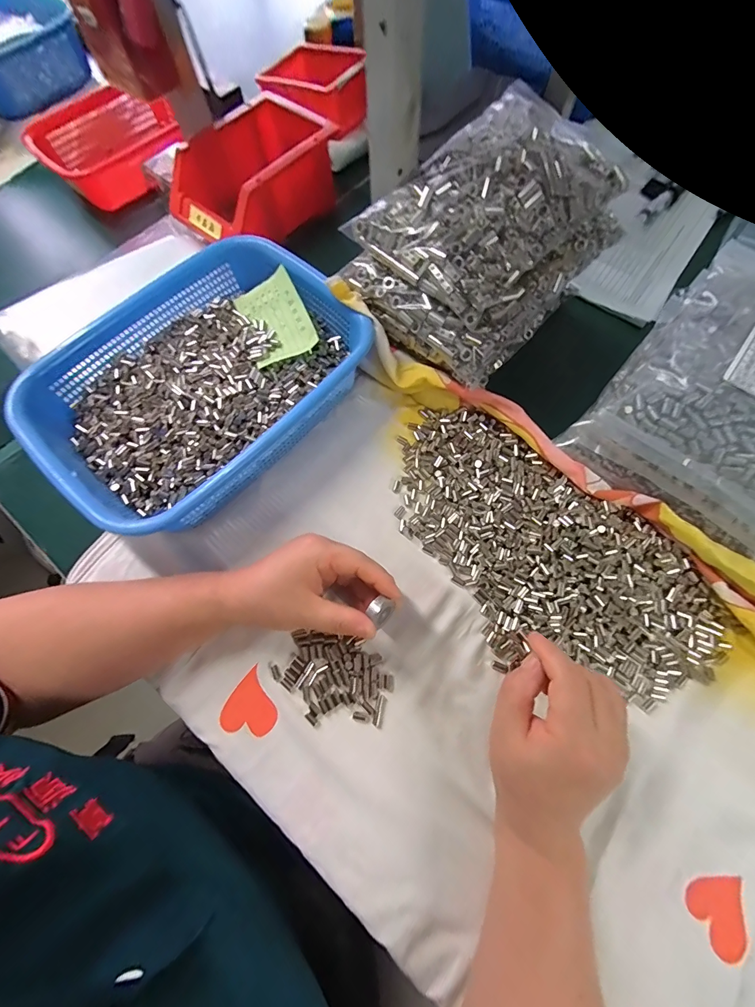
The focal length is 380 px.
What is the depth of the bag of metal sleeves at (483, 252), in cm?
33.6
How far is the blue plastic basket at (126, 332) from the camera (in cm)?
35.9
